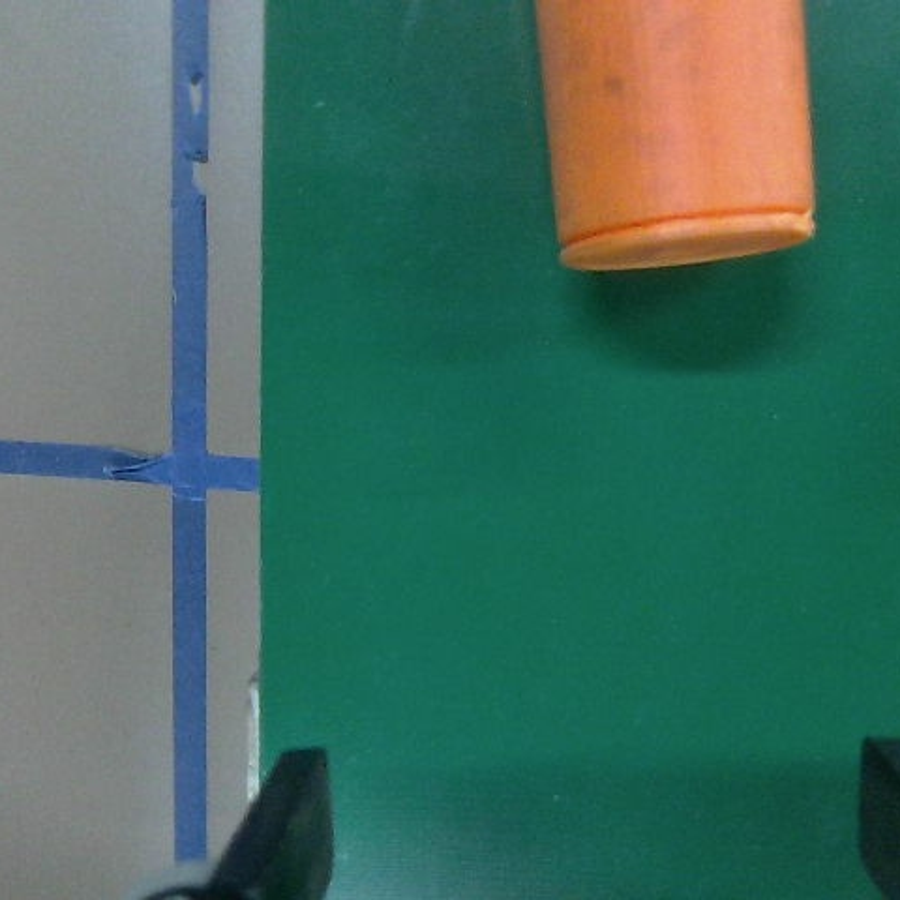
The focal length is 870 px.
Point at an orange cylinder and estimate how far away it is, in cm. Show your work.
Pixel: (677, 98)
Opposite edges: (550, 136), (808, 121)
Apparent size = sqrt((808 - 550)^2 + (136 - 121)^2) = 258 px
Real size: about 4.3 cm
Distance = focal length * real size / apparent size = 870 * 4.3 / 258 = 14.5 cm
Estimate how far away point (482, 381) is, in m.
0.18
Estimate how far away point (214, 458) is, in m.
0.25
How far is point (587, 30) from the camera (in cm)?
14.0
